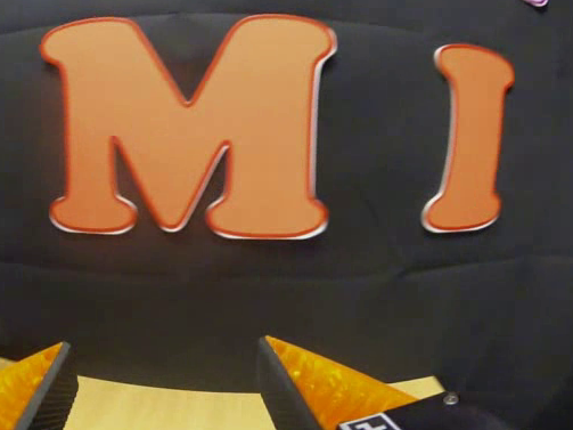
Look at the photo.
<question>depth of the black cloth booth wall seen at (x=219, y=317)</question>
<answer>Approximately 0.513 meters.</answer>
<question>depth of pixel (x=314, y=108)</question>
<answer>Approximately 0.442 meters.</answer>
<question>depth of pixel (x=205, y=232)</question>
<answer>Approximately 0.465 meters.</answer>
<question>depth of pixel (x=52, y=128)</question>
<answer>Approximately 0.389 meters.</answer>
<question>depth of pixel (x=177, y=123)</question>
<answer>Approximately 0.411 meters.</answer>
<question>depth of pixel (x=112, y=51)</question>
<answer>Approximately 0.371 meters.</answer>
<question>How far apart, point to point, are pixel (x=57, y=188) and the black cloth booth wall seen at (x=219, y=317)?</question>
<answer>Approximately 0.311 meters.</answer>
